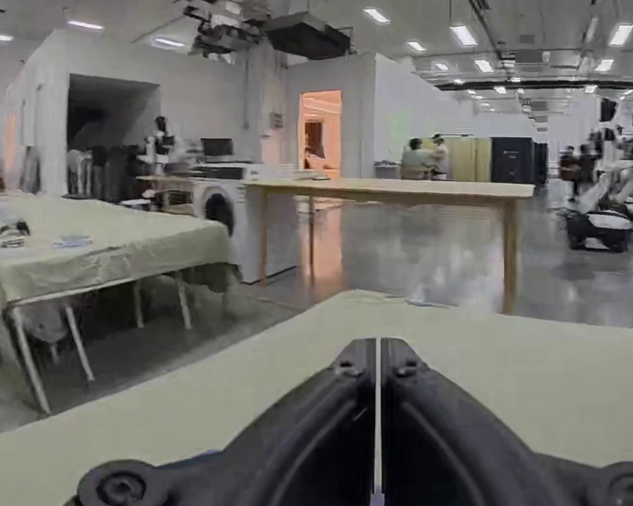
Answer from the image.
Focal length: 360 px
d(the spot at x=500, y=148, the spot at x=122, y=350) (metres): 7.83
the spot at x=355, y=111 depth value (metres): 6.95
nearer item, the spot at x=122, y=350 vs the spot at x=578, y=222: spot at x=122, y=350
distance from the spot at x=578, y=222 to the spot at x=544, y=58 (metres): 6.15
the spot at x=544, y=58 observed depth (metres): 6.44
